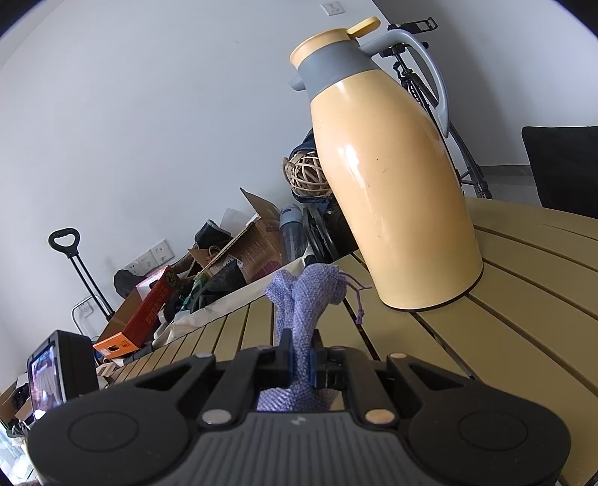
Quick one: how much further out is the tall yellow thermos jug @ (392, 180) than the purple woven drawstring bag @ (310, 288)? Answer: It's 9.0 centimetres farther away.
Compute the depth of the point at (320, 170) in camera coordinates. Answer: Depth: 90.8 centimetres.
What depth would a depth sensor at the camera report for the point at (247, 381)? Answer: It's 7.3 centimetres away.
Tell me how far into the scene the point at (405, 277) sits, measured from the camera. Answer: Approximately 27.2 centimetres.
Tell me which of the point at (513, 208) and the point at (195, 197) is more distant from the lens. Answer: I'd go with the point at (195, 197).
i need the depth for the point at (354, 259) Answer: I'd estimate 52.0 centimetres.
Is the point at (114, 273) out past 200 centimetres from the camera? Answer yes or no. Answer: No
